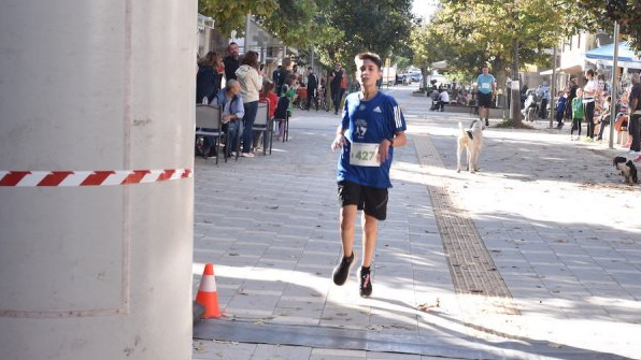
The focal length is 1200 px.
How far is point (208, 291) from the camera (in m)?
7.672
